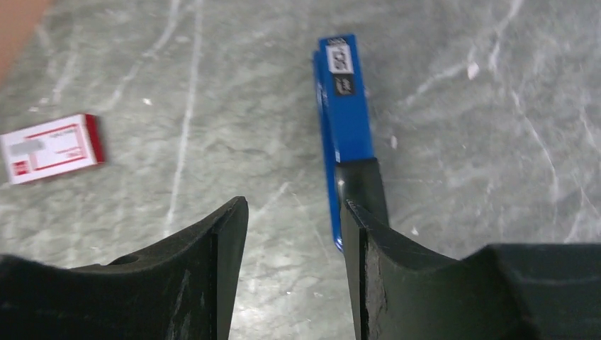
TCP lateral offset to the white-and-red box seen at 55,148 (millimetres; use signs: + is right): -183
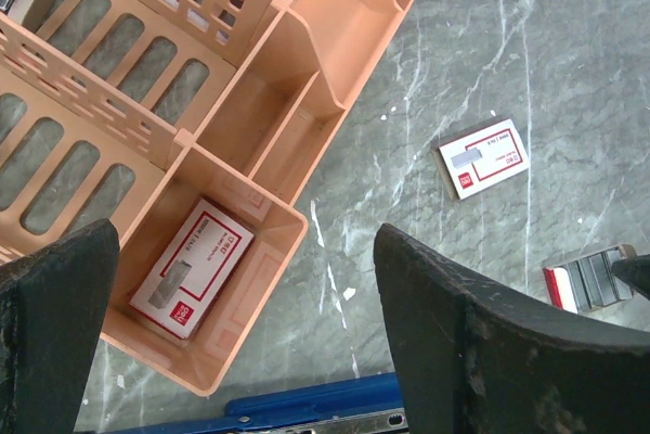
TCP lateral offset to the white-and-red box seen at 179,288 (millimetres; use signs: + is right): -40
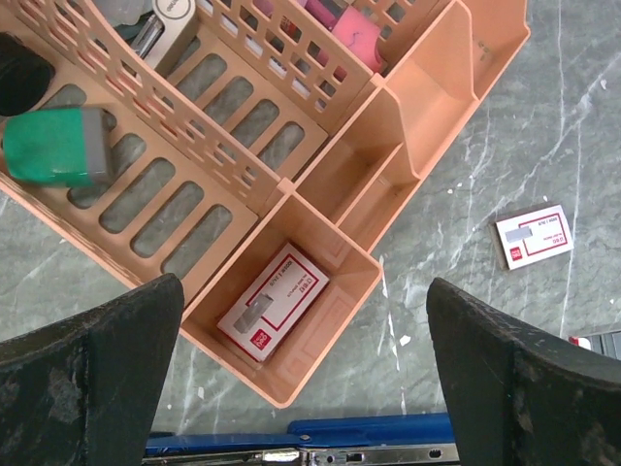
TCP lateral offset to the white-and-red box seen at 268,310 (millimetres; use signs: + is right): -27
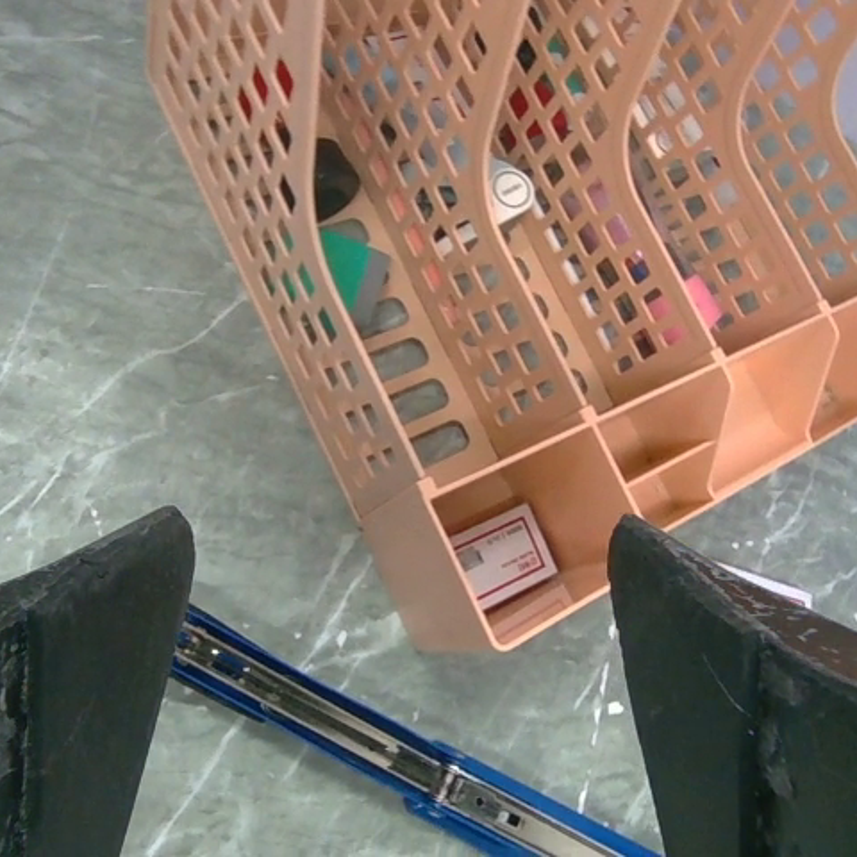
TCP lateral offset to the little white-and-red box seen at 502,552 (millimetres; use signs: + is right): 39
